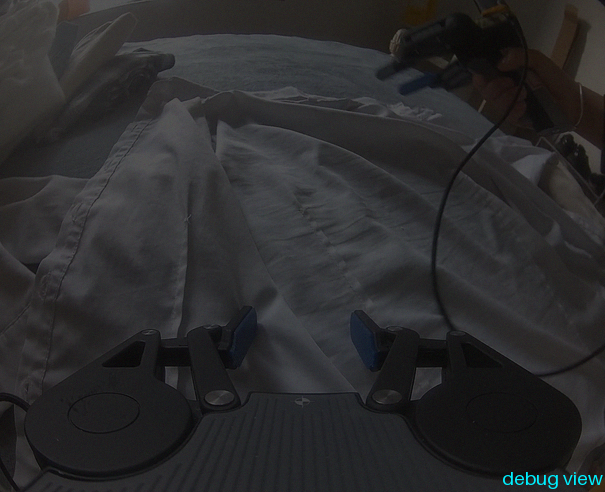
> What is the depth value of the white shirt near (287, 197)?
around 218 millimeters
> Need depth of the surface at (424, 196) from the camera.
around 266 millimeters
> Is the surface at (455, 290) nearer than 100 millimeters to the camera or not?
nope
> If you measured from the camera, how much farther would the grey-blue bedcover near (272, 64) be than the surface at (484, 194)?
around 185 millimeters
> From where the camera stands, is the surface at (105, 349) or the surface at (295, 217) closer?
the surface at (105, 349)
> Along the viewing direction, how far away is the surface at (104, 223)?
around 154 millimeters
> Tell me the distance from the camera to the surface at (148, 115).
around 275 millimeters
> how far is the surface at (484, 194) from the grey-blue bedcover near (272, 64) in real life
around 445 millimeters
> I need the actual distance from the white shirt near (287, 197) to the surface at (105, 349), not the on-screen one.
around 167 millimeters
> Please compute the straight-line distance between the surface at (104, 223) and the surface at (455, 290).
around 260 millimeters
